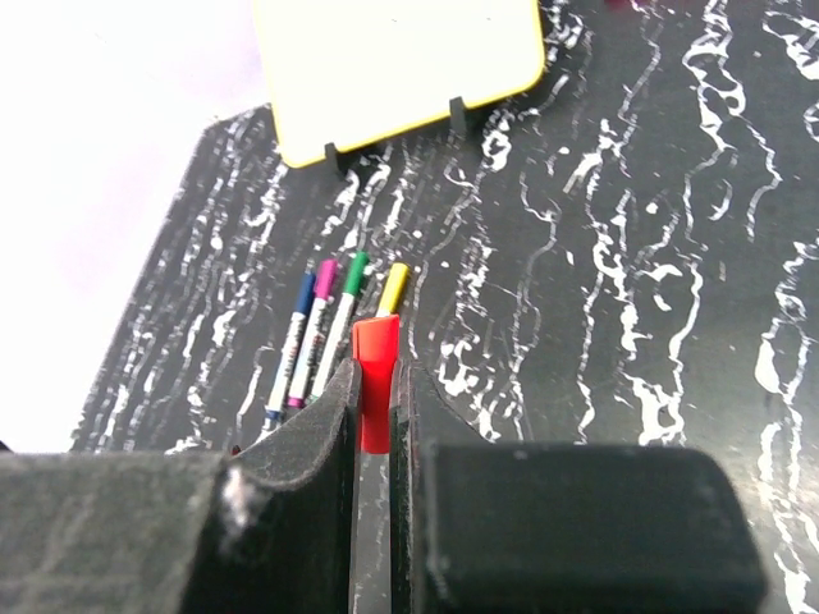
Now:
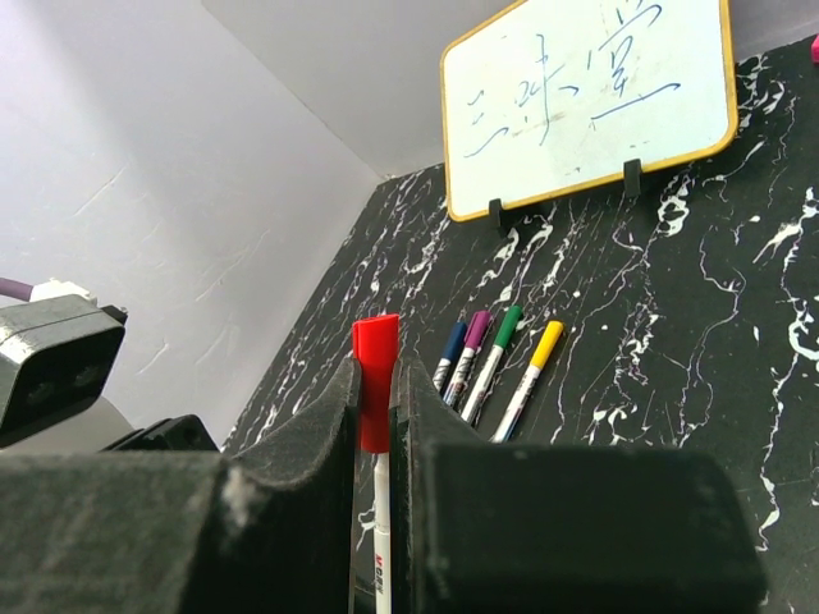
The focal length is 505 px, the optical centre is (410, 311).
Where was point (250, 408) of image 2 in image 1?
[96, 393]
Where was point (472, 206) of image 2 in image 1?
[305, 151]
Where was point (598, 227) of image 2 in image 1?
[431, 165]
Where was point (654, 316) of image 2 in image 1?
[487, 249]
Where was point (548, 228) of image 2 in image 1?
[385, 168]
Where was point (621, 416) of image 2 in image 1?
[466, 347]
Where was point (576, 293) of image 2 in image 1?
[417, 233]
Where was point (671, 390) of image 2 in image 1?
[505, 318]
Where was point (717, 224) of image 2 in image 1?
[534, 157]
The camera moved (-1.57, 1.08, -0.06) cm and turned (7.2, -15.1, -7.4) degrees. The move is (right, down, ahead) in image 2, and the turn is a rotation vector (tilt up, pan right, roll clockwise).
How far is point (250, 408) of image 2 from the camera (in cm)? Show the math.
In image 1: (96, 393)
Lens distortion: small
Corrected for the turn = (96, 393) rotated by (-7.2, 15.1, 7.4) degrees = (242, 417)
Disparity in y = 417 − 408 = 9 px, too small to triangulate
Depth ≈ 74.3 cm
